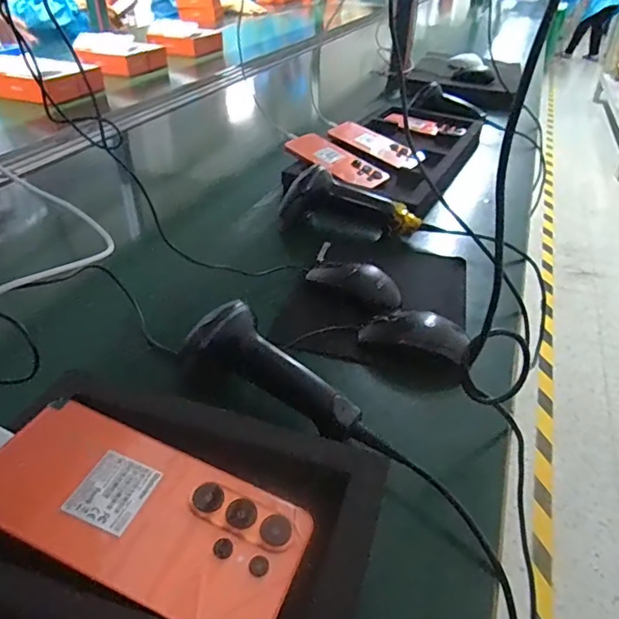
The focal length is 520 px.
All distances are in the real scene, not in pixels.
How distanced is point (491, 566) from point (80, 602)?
0.262m

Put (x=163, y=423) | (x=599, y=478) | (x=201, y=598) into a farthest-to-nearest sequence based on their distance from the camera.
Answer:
(x=599, y=478) > (x=163, y=423) > (x=201, y=598)

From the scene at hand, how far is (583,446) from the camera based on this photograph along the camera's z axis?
136.7 centimetres

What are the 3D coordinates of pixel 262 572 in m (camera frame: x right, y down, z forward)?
(-0.023, 0.130, 0.257)

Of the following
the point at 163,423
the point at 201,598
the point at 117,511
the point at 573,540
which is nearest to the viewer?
the point at 201,598

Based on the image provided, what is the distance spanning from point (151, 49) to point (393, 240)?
3.998ft

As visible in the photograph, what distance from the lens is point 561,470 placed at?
130.2 centimetres

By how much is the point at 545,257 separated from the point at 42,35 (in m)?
2.100

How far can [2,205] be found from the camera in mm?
1520

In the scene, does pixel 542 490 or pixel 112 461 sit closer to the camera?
pixel 112 461

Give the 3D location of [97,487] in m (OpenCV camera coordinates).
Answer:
(-0.113, 0.095, 0.276)

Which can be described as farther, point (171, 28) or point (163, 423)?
point (171, 28)

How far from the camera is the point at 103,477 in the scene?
282mm

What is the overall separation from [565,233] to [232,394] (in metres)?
2.077

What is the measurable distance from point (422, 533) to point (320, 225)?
446mm

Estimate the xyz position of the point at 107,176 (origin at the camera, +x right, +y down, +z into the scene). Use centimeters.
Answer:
(-70.6, -46.5, 181.5)

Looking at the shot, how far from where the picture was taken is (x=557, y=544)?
1.145 meters

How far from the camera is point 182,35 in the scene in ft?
5.616

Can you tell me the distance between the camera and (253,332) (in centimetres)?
43.8

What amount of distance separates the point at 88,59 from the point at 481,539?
1548 millimetres

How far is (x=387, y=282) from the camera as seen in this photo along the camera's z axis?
1.889 ft

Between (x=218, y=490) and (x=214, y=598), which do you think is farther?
(x=218, y=490)

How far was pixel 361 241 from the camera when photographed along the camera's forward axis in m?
0.725
